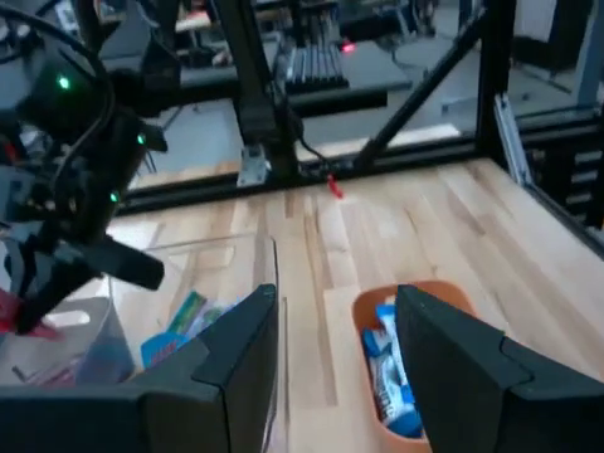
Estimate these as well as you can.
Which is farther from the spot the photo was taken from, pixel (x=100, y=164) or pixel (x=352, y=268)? Pixel (x=352, y=268).
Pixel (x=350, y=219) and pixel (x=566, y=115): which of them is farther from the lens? Pixel (x=566, y=115).
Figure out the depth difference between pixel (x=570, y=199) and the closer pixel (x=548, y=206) Roughly 185mm.
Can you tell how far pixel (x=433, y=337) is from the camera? Roughly 81mm.
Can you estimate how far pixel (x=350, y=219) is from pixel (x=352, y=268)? Roughly 118mm.
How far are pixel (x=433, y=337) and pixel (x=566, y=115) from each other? Roughly 860mm.
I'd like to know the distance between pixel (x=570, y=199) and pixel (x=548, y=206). Roughly 242mm.
